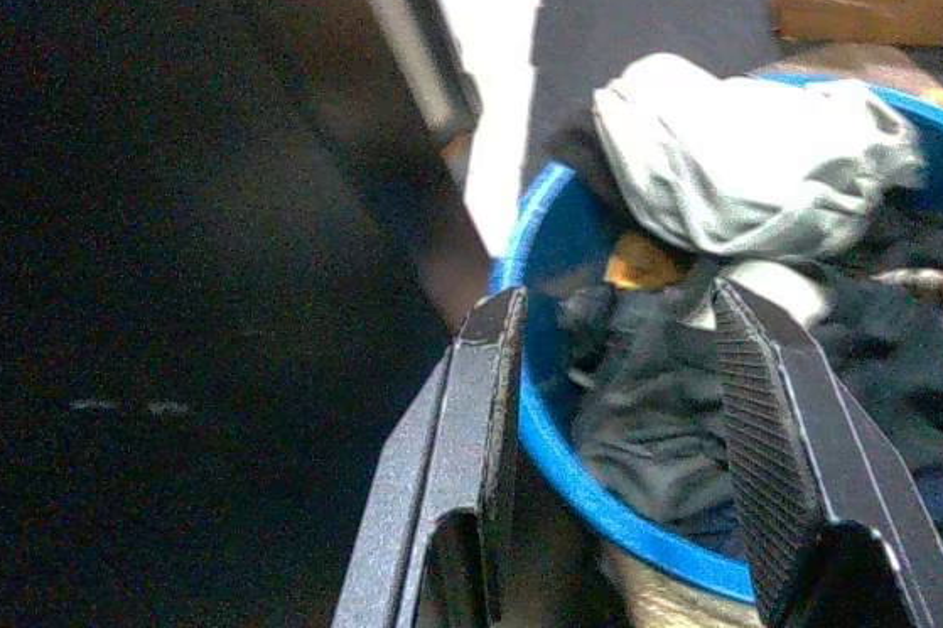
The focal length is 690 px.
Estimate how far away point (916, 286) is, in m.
0.344
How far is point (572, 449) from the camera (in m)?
0.385
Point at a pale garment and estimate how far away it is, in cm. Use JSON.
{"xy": [739, 156], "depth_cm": 37.9}
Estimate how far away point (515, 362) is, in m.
0.092
